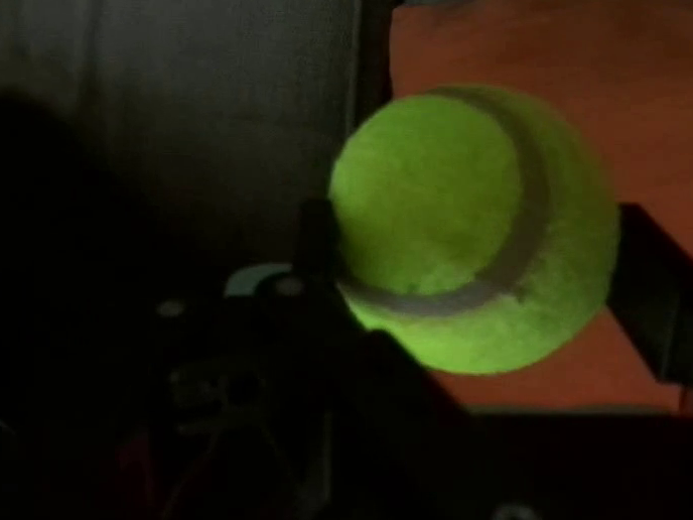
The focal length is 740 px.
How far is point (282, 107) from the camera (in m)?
0.540
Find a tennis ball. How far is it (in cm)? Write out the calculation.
Position in the image: (469, 195)
Opposite edges: (460, 86), (492, 372)
Apparent size = √((492 − 460)² + (372 − 86)²) = 288 px
Actual size ≈ 6.0 cm
Distance from the camera = focal length × actual size / apparent size = 740 × 6.0 / 288 = 15.4 cm
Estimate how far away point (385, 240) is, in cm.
14.7
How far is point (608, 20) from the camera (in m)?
0.321
